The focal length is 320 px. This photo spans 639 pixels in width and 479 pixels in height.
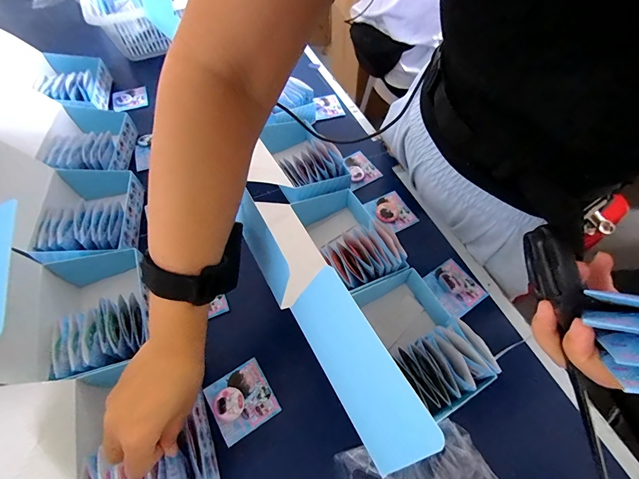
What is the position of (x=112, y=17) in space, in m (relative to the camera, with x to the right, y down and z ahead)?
(-0.420, -0.450, 0.648)

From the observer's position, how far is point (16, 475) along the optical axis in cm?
25.6

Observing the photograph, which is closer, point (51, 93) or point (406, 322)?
point (406, 322)

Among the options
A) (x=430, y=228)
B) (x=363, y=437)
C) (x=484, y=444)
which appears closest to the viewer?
(x=363, y=437)

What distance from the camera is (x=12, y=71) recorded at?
0.530m

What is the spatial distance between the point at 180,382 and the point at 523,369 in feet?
1.256

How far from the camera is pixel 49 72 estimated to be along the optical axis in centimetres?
61.1

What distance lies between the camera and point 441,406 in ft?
1.037

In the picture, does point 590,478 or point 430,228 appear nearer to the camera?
point 590,478

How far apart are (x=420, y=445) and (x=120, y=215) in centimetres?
44.2

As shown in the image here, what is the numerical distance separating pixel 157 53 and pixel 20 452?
0.757 metres

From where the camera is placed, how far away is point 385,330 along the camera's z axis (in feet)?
1.365

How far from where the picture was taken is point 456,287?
433 mm

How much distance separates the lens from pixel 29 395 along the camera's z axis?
285 millimetres

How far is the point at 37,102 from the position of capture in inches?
21.15

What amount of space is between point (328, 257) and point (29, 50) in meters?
0.700

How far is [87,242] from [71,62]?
0.498 m

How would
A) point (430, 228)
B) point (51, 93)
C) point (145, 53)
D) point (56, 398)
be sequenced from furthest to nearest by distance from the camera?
point (145, 53) → point (51, 93) → point (430, 228) → point (56, 398)

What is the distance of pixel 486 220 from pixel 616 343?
24.4 cm

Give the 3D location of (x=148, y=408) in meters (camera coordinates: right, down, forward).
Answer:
(-0.130, 0.129, 0.244)

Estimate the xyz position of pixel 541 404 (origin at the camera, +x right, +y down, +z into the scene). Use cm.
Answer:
(25.4, 18.8, 36.5)

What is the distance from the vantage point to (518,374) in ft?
1.267

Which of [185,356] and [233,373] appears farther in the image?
[233,373]
